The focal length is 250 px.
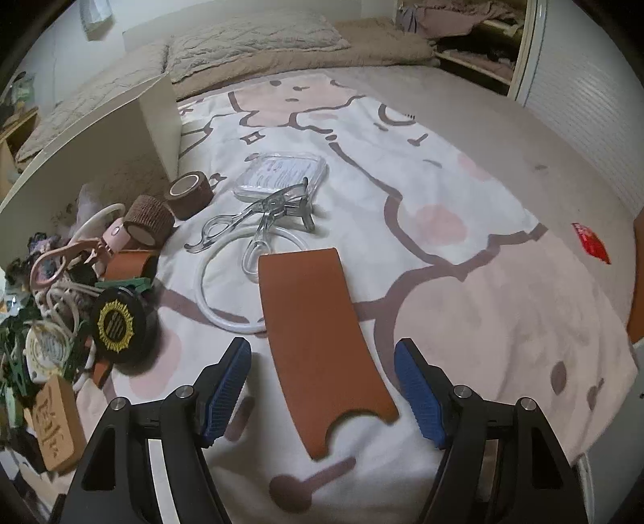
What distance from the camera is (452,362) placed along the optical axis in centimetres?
11.3

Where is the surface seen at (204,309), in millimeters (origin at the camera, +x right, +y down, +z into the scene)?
(-73, 20, 138)

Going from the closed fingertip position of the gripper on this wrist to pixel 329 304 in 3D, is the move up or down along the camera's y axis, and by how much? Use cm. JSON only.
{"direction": "up", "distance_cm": 2.3}

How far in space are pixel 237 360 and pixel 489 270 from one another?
0.541ft

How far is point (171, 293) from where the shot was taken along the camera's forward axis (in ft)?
0.473

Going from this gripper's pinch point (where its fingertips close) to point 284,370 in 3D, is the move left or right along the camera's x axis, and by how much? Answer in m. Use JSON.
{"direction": "left", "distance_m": 0.019}

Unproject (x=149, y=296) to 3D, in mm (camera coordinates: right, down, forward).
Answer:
(-120, 13, 140)

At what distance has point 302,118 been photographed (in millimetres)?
297

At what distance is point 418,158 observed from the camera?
230 millimetres

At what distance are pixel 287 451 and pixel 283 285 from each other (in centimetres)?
8.3

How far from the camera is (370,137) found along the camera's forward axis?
0.257 m

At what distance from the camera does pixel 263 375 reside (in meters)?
0.115

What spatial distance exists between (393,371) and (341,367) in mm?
27

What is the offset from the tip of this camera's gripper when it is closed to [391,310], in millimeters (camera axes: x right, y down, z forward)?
(36, -18, 4)

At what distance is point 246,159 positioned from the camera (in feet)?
0.776

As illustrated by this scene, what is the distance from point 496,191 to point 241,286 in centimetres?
24.6

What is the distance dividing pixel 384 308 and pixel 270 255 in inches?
2.76

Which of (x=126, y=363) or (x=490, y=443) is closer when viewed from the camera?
(x=490, y=443)

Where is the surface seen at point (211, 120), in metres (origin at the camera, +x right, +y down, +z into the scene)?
(-0.184, -0.257, 0.318)

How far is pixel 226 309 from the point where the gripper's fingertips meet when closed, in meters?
0.062

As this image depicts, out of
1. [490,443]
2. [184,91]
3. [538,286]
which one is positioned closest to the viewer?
[490,443]

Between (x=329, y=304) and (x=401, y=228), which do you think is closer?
(x=329, y=304)

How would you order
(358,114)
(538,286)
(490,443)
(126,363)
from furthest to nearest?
(358,114) → (538,286) → (126,363) → (490,443)

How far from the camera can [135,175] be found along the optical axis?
168mm

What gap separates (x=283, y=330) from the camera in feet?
0.383

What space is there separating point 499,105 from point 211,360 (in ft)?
3.166

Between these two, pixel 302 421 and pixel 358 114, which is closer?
pixel 302 421
